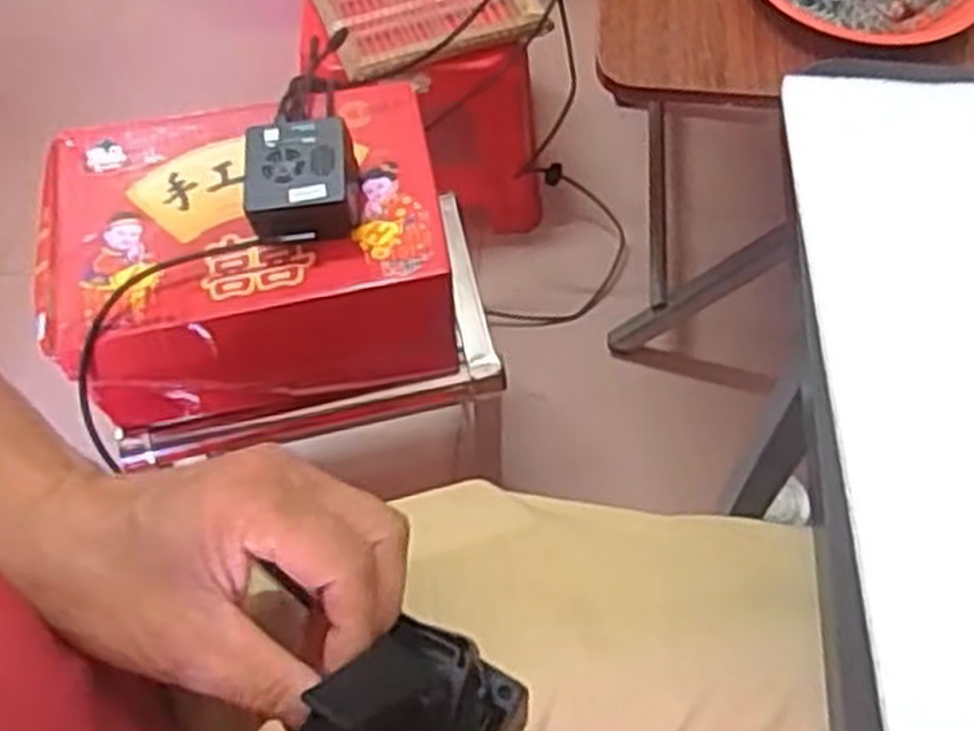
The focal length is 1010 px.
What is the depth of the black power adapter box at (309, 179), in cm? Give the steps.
Edges: (303, 117), (303, 242)
Actual span ≈ 9.0 cm
Span in pixels = 242 − 117 = 125 px
Distance from the camera = focal length × actual span / span in pixels = 1010 × 9.0 / 125 = 72.7 cm
